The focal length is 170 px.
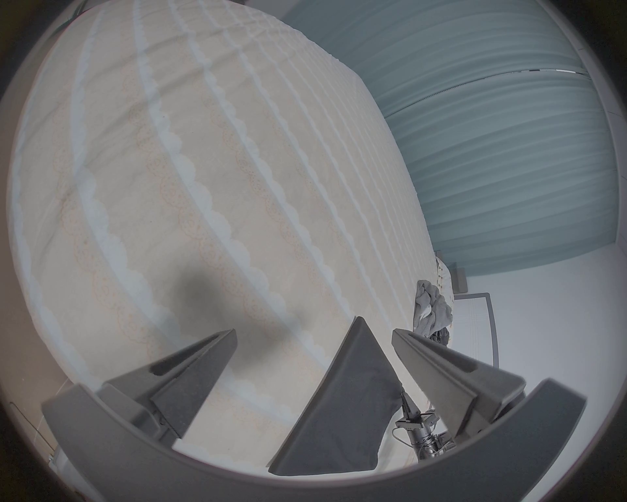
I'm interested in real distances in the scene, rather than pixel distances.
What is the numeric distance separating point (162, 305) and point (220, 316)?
1.70 inches

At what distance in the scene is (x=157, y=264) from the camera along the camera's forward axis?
8.9cm

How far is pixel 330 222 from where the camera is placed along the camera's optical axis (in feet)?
0.766

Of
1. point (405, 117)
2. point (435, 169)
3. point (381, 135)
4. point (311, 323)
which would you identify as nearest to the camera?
point (311, 323)

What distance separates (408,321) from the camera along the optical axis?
43.5 centimetres

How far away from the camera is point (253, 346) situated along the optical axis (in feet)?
0.422

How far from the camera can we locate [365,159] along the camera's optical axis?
0.389m

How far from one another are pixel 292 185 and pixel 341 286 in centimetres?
14.5

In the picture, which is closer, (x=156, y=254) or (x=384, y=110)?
(x=156, y=254)

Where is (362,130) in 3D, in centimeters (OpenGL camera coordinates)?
(15.4, 37.2, -44.3)

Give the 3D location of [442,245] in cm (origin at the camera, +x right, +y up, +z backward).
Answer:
(129.0, 5.5, -143.0)

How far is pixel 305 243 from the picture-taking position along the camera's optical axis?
193 millimetres

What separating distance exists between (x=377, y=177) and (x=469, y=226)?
139.4 centimetres

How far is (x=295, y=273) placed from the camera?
175 mm

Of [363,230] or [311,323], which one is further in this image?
[363,230]

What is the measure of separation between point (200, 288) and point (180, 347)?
4.6cm

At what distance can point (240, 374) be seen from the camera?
0.114m

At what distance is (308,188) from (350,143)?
0.232 metres

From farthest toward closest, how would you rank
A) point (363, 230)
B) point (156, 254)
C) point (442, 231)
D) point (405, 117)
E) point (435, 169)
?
point (442, 231) → point (435, 169) → point (405, 117) → point (363, 230) → point (156, 254)

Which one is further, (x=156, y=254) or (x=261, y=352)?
(x=261, y=352)

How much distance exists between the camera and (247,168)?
152 mm

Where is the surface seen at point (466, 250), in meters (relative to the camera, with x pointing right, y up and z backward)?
(1.515, 0.003, -1.321)

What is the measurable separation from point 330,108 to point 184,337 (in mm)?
460
